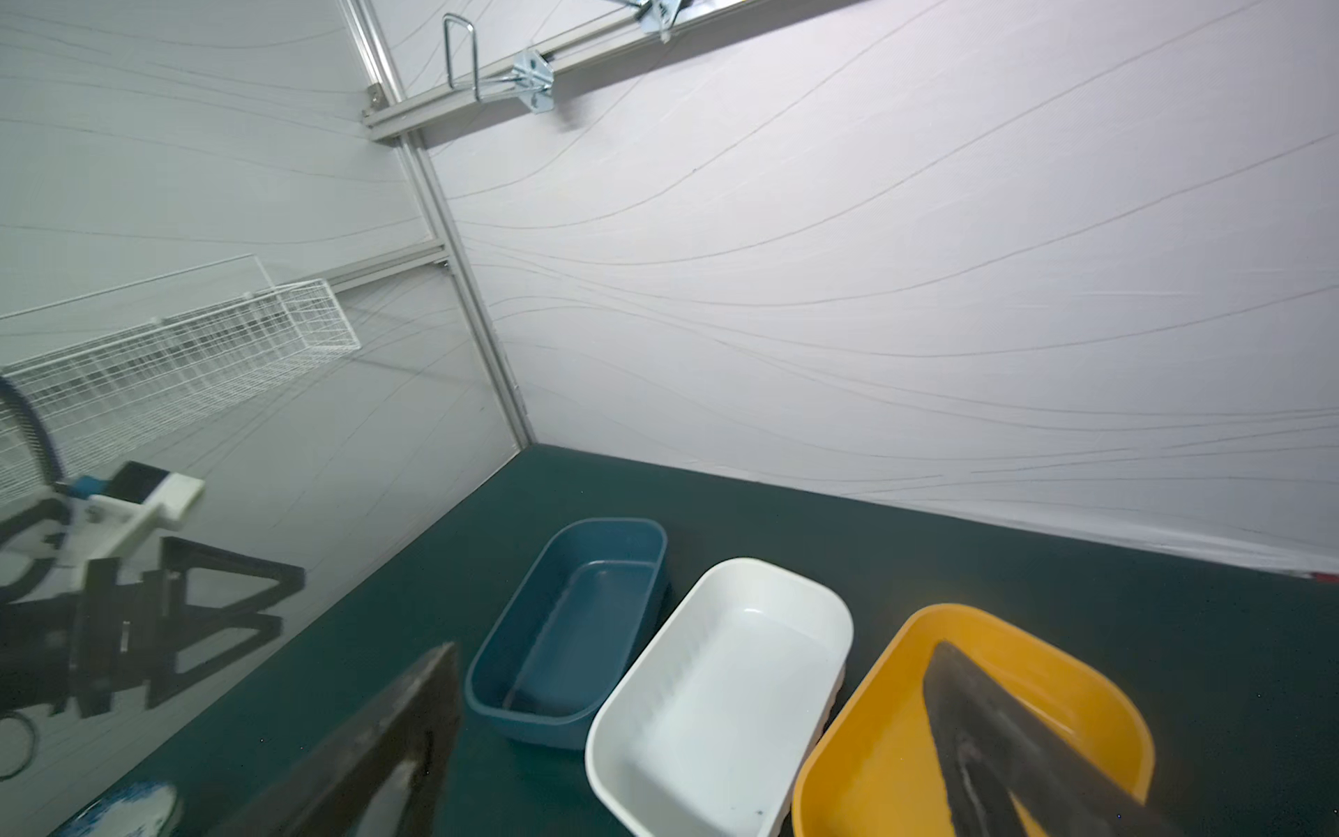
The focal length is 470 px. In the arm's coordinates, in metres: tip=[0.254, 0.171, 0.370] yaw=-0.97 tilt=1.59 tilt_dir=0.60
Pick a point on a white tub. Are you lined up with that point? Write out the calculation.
White tub: at (708, 722)
Where the gripper would land if lowered straight down: below the picture
Offset right in the picture ≈ -0.044 m
Offset up in the picture ≈ 0.212 m
Picture right, in the arm's axes = (cos(yaw), sin(yaw)) = (cos(-0.97), sin(-0.97)) = (0.565, -0.825)
Picture up, in the arm's axes = (-sin(yaw), cos(yaw)) = (0.825, 0.565)
Move = offset right * picture right + offset up * picture up = -0.044 * (0.565, -0.825) + 0.212 * (0.825, 0.565) = (0.150, 0.156) m
Goal = tip + move = (0.254, 0.171) + (0.150, 0.156) = (0.404, 0.327) m
Distance to move = sqrt(0.150^2 + 0.156^2) = 0.216 m
Lined up (within 0.02 m)? 0.216 >= 0.02, so no
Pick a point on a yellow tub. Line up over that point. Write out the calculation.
Yellow tub: at (867, 786)
Where the gripper would land if lowered straight down: below the picture
Offset right in the picture ≈ 0.081 m
Offset up in the picture ≈ 0.148 m
Picture right, in the arm's axes = (cos(yaw), sin(yaw)) = (cos(-0.97), sin(-0.97)) = (0.565, -0.825)
Picture up, in the arm's axes = (-sin(yaw), cos(yaw)) = (0.825, 0.565)
Move = offset right * picture right + offset up * picture up = 0.081 * (0.565, -0.825) + 0.148 * (0.825, 0.565) = (0.168, 0.017) m
Goal = tip + move = (0.254, 0.171) + (0.168, 0.017) = (0.422, 0.188) m
Distance to move = sqrt(0.168^2 + 0.017^2) = 0.169 m
Lined up to begin with (within 0.02 m)? 0.169 >= 0.02, so no
